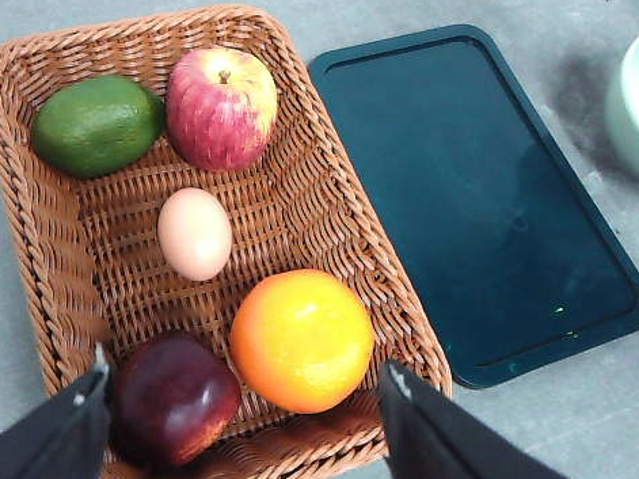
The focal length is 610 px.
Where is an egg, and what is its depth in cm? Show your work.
Position in the image: (194, 230)
Opposite edges: (194, 187), (194, 280)
Size in pixels = 280 − 187 = 93 px
Physical size ≈ 5.8 cm
Distance from the camera = focal length × physical size ÷ size in pixels = 610 × 5.8 ÷ 93 = 38.0 cm
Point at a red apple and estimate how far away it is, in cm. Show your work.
Position in the image: (221, 101)
Opposite edges: (221, 48), (221, 168)
Size in pixels = 168 − 48 = 120 px
Physical size ≈ 7.5 cm
Distance from the camera = focal length × physical size ÷ size in pixels = 610 × 7.5 ÷ 120 = 38.1 cm
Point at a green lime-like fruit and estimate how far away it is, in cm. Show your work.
Position in the image: (97, 125)
Opposite edges: (32, 147), (162, 104)
Size in pixels = √((162 − 32)² + (147 − 104)²) = 137 px
Physical size ≈ 8.4 cm
Distance from the camera = focal length × physical size ÷ size in pixels = 610 × 8.4 ÷ 137 = 37.4 cm
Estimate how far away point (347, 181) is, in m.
0.372
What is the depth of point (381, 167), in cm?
44.8
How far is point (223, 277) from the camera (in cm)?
39.1
